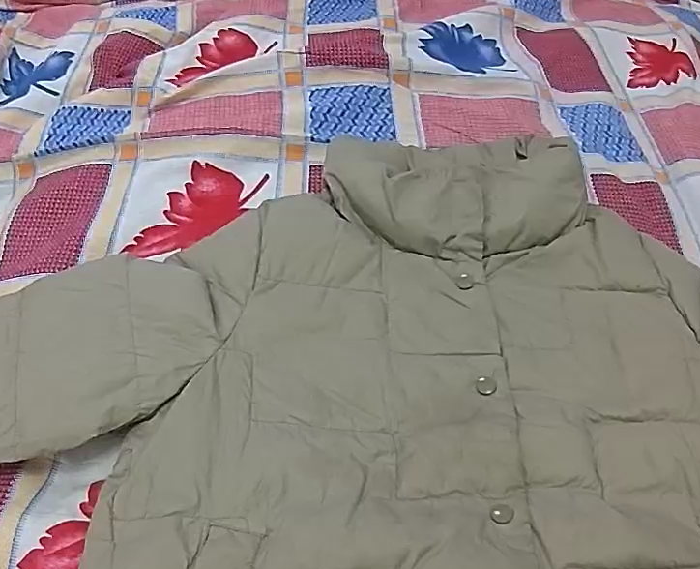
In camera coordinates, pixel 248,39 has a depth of 28.5 inches.
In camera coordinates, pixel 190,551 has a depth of 13.1 inches.
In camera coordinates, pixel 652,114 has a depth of 26.8 inches.
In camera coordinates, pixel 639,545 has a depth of 13.2 inches.
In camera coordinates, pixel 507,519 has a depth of 13.9 inches.
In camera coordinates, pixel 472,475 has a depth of 14.7 inches.
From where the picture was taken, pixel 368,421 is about 15.9 inches away.
